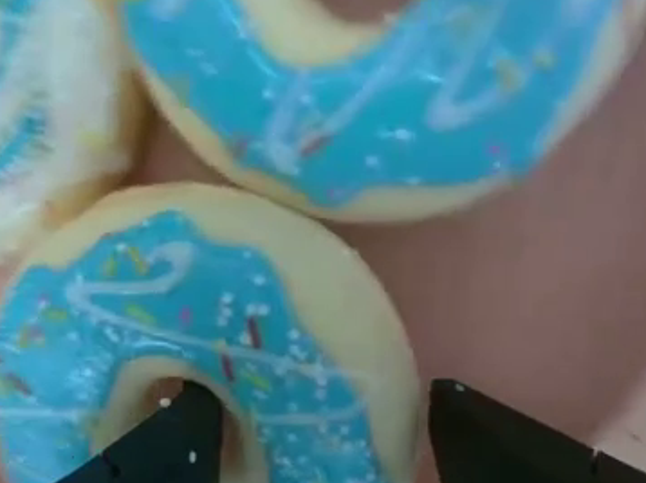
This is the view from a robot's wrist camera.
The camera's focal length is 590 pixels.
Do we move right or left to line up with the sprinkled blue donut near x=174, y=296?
left
